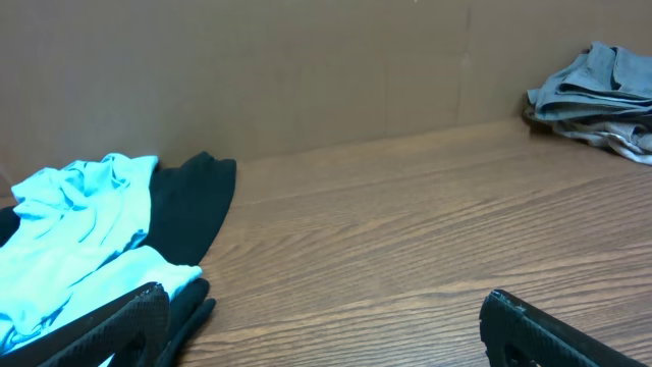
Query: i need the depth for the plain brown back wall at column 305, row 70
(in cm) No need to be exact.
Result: 55 cm
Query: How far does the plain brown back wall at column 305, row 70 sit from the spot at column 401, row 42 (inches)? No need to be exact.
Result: 7 in
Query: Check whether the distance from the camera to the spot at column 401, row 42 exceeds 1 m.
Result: no
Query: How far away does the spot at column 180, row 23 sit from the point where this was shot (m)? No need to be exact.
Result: 0.48 m
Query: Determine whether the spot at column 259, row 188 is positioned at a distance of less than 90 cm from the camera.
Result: yes
